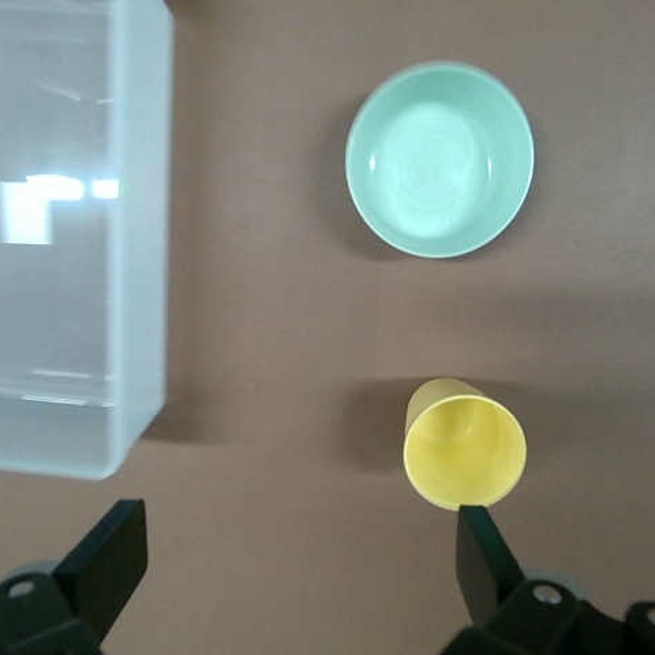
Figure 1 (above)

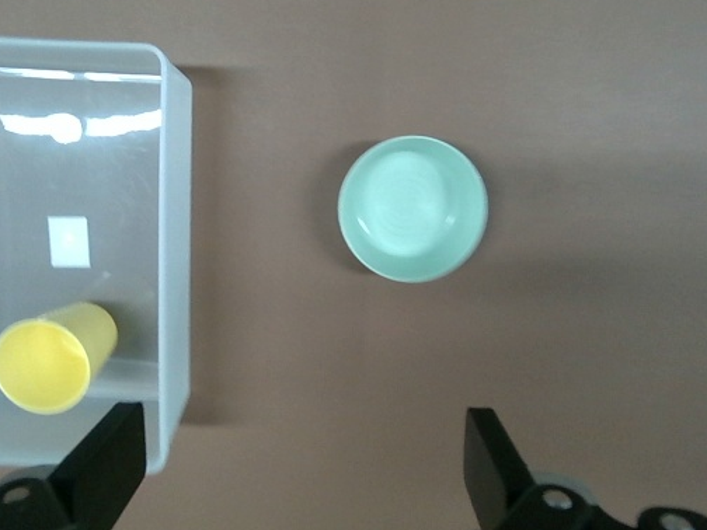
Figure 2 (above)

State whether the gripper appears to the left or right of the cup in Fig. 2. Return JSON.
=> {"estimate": "right"}
